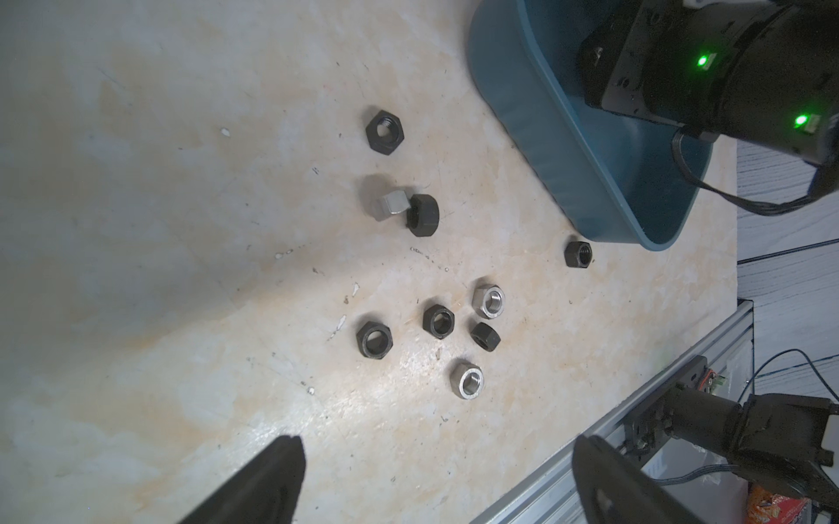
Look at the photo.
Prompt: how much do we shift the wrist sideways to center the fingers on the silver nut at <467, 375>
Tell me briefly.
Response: I'd say 0.030m to the right.

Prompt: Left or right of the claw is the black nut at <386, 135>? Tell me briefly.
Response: My answer: left.

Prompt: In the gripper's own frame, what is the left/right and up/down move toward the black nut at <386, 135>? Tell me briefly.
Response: Go 0.027m to the left and 0.078m up.

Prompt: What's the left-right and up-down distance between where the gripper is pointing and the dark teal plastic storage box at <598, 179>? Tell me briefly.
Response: Shift 0.119m to the right and 0.052m up.

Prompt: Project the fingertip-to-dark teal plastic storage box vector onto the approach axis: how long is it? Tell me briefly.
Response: 0.151m forward.

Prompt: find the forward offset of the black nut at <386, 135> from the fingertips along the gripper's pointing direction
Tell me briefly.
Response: 0.144m.

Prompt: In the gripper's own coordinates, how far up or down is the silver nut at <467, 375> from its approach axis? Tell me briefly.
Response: Go 0.082m down.

